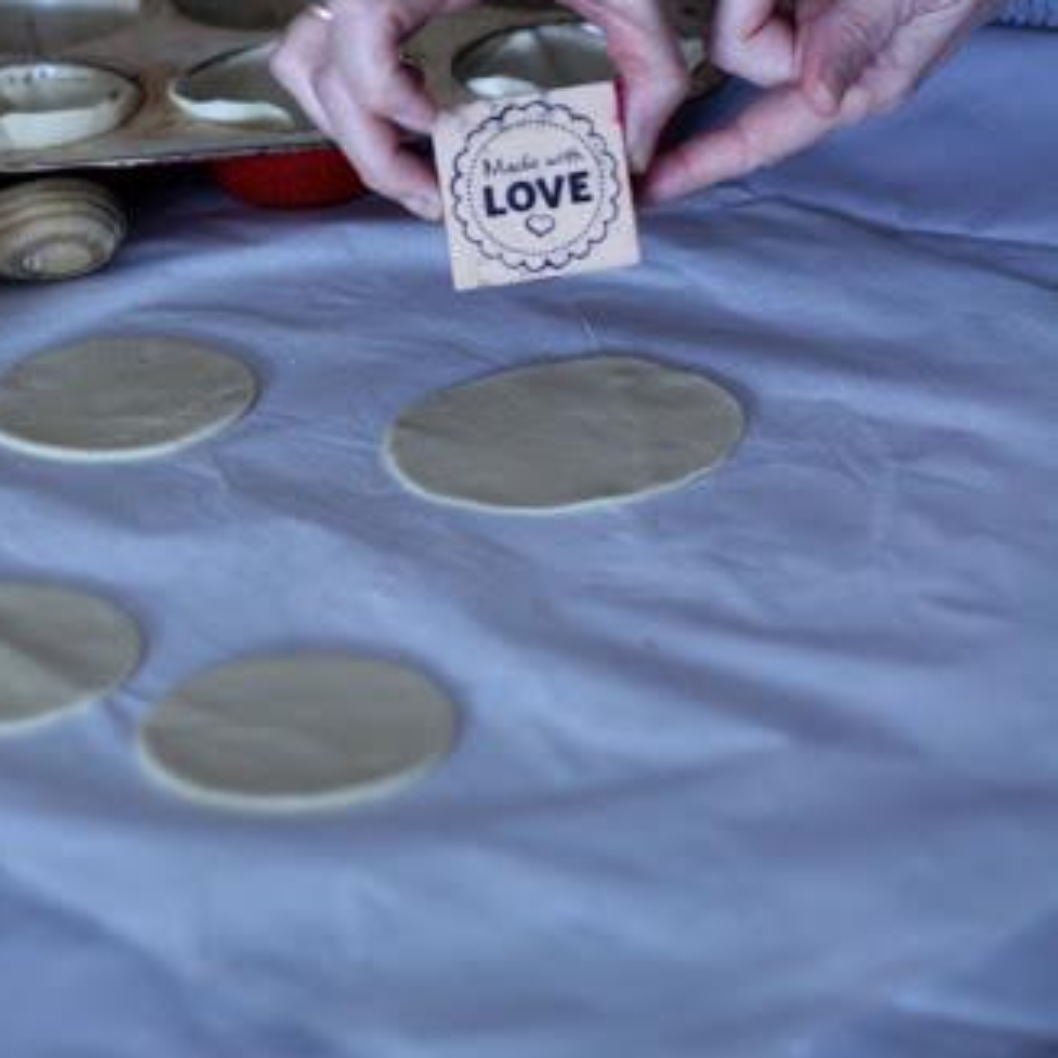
the rolled dough round at <566, 436> maximum length:
9.8cm
breadth of the wooden stamp at <537, 186>:
5.8cm
straight-line distance the rolled dough round at <566, 436> to the wooden stamp at <537, 186>:
7.0cm
